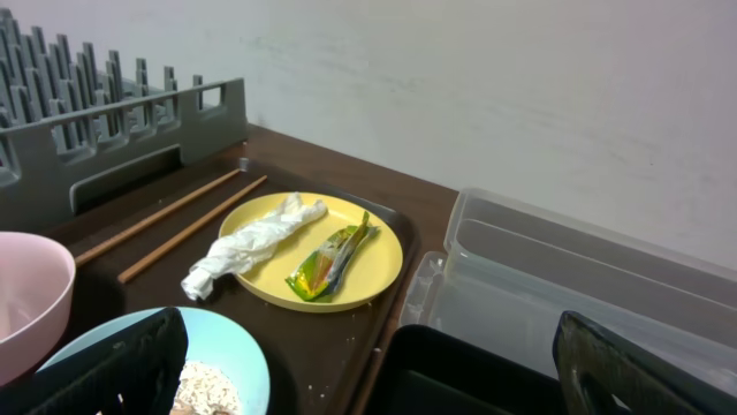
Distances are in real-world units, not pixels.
The direct distance between the spot at pixel (209, 371) and the spot at pixel (487, 341) works out to 21.2 cm.
Between the spot at pixel (202, 91) and the spot at pixel (209, 371), the nearer to the camera turns out to be the spot at pixel (209, 371).
The depth of the spot at pixel (509, 250) is 38.3 cm.
The camera sees the spot at pixel (487, 341) at a depth of 30.4 cm.
Measured in 3D, the distance from the spot at pixel (341, 57) to the spot at pixel (509, 250) is 39.6 cm.
In this image, the depth of the spot at pixel (513, 383) is roughly 27.0 cm.
